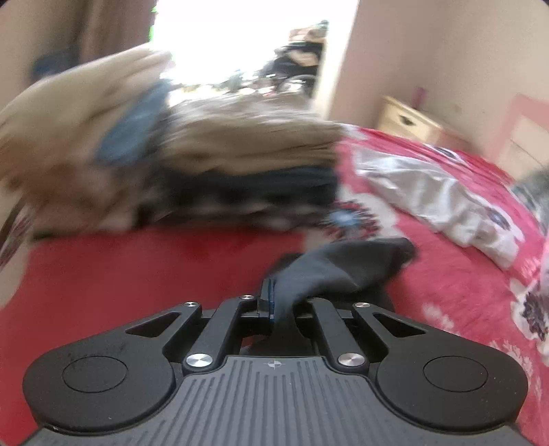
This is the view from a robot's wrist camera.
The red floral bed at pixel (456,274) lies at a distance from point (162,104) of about 55 cm.
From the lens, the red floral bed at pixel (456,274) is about 35 cm away.
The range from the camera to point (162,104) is 33 cm.
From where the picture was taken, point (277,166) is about 31 cm away.
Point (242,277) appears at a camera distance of 29 cm.
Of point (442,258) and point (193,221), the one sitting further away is point (442,258).
